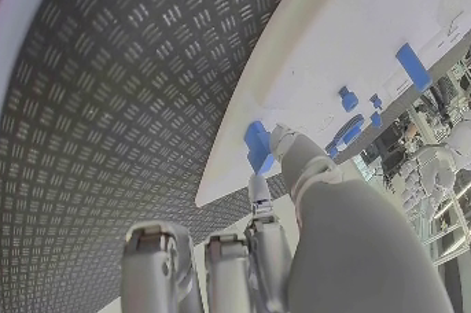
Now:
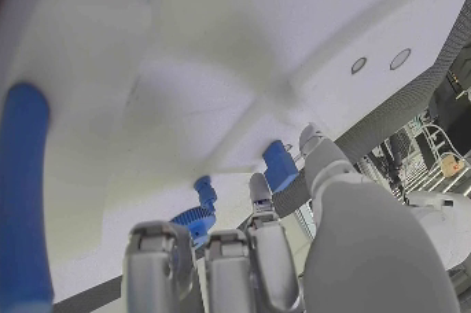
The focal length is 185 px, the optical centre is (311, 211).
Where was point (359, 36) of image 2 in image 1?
[440, 34]
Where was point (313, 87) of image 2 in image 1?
[422, 54]
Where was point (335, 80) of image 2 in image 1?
[429, 51]
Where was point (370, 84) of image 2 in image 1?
[438, 49]
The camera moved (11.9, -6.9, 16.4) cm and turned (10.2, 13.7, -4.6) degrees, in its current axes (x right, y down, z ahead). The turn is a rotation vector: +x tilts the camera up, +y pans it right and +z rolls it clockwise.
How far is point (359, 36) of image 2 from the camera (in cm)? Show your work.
In image 1: (440, 34)
Lens distortion: too large to triangulate
Depth: about 8.7 cm
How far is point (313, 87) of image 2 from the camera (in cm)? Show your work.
In image 1: (422, 54)
Lens distortion: too large to triangulate
Depth: about 10.9 cm
